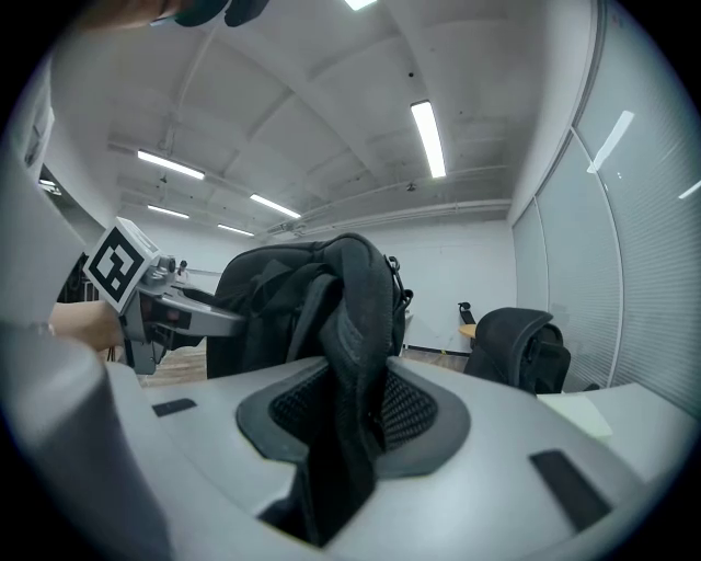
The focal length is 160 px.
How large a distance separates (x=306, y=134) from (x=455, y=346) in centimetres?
483.6

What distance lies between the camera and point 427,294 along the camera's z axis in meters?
3.165

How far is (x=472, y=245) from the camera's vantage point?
2.744 metres

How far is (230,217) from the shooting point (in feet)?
14.946

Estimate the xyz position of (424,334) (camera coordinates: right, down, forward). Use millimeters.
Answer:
(1430, 1223, 3105)

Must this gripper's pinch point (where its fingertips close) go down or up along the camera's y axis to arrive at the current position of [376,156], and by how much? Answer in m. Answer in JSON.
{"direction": "up", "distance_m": 2.394}

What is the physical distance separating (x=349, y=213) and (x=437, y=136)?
3.074 m

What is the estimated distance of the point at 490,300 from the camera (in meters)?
2.469

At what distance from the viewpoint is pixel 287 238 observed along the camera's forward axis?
18.701 ft

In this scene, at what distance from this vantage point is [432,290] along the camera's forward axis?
3.123m

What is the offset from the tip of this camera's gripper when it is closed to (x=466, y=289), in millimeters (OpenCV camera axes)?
(2114, 225, 2645)

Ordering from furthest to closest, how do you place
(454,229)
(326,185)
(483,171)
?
1. (326,185)
2. (454,229)
3. (483,171)

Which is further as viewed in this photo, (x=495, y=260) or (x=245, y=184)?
(x=245, y=184)

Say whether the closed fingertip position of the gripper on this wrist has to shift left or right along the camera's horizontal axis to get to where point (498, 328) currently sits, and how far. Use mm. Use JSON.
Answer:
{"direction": "right", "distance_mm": 444}

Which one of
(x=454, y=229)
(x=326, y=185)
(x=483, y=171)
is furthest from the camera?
(x=326, y=185)

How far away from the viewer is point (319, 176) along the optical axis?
11.380 feet

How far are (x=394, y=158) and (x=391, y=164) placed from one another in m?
0.183

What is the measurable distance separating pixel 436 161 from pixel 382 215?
1646 millimetres

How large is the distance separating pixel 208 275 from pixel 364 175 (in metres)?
6.157

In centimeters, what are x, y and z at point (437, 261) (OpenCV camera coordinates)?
(168.5, -28.2, 311.9)

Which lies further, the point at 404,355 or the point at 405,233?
the point at 405,233

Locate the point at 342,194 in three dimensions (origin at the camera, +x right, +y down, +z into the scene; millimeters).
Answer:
(-331, -2160, 4118)

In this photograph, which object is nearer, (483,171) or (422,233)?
(483,171)

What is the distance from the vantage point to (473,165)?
2446 mm

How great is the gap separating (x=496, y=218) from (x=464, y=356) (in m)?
2.734

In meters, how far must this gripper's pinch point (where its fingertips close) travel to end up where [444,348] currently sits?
3.562

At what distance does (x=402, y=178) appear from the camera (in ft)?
10.946
